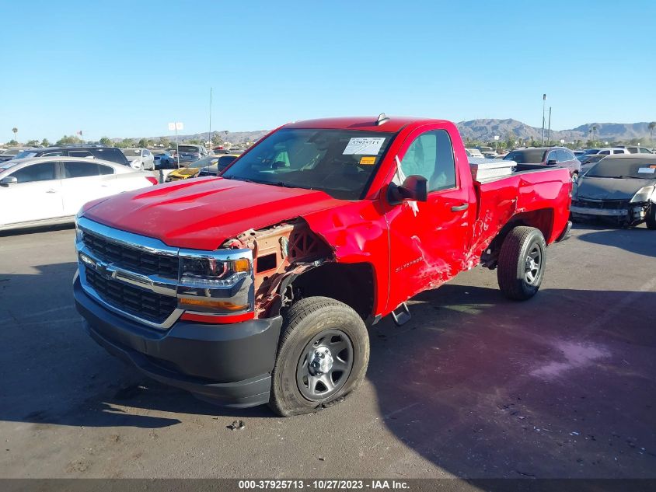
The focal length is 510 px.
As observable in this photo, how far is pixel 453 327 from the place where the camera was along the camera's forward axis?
17.1ft

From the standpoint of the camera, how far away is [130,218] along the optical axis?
10.9 ft

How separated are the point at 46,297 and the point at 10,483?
360 cm

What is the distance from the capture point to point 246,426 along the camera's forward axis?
341 cm

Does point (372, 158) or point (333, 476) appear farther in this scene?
point (372, 158)

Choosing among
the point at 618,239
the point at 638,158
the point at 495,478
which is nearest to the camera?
the point at 495,478

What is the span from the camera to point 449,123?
4.91 m

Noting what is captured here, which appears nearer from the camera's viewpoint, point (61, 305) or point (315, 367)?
point (315, 367)

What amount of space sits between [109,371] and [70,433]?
2.75 ft

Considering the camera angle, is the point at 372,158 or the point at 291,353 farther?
the point at 372,158

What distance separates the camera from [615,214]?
10.9 m

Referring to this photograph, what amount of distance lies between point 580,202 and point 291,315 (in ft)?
33.7

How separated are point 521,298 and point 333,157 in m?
3.06

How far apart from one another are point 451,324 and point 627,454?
7.46ft

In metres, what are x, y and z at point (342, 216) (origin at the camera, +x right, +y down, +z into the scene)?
(0.10, -0.20, 3.48)

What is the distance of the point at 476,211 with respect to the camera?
4993 mm

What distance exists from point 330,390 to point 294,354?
498mm

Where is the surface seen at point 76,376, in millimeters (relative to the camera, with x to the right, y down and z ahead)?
(-1988, 1032, 4049)

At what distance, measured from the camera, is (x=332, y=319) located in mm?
3387

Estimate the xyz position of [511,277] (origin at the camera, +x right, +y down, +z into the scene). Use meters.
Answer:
(2.06, 0.35, 5.76)

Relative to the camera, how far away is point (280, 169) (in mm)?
4414

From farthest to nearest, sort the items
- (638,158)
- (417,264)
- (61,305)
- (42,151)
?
1. (42,151)
2. (638,158)
3. (61,305)
4. (417,264)

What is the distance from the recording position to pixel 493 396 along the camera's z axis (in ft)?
12.6
